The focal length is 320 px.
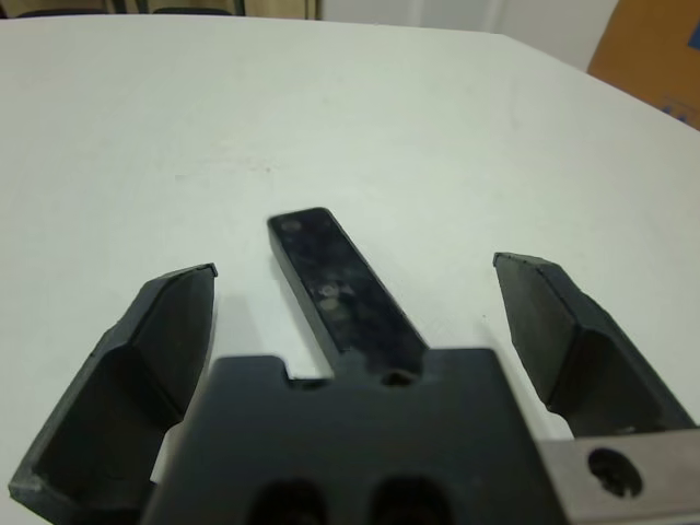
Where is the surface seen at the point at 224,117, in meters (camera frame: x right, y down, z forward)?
(-0.087, -0.104, 0.206)

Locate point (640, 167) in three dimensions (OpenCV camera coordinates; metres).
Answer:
(0.210, -0.085, 0.241)

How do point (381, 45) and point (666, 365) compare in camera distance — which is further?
point (381, 45)

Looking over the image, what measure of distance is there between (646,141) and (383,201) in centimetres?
27.6

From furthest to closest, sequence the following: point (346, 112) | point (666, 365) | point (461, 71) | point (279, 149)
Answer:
1. point (461, 71)
2. point (346, 112)
3. point (279, 149)
4. point (666, 365)

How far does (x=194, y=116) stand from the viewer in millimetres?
202

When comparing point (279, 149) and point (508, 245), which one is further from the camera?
point (279, 149)

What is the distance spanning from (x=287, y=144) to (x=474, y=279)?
134 millimetres

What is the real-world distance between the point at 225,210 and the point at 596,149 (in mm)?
276

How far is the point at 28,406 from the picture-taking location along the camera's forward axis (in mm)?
88

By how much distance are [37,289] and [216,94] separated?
0.177 m

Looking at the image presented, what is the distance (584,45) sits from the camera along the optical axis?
1.572 meters

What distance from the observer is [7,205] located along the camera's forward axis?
13.4 cm

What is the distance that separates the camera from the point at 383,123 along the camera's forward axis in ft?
0.758

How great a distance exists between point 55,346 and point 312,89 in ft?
0.787

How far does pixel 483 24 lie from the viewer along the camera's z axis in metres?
1.892

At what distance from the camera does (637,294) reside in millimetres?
148

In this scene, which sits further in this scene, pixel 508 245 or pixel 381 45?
pixel 381 45

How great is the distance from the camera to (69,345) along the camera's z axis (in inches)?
3.99

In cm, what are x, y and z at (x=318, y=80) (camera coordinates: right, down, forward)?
(-3.6, -16.7, 27.0)

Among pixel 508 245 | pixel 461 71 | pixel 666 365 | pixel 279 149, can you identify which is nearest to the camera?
pixel 666 365

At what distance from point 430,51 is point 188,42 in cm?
25.8

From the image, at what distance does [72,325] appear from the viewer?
10.6cm
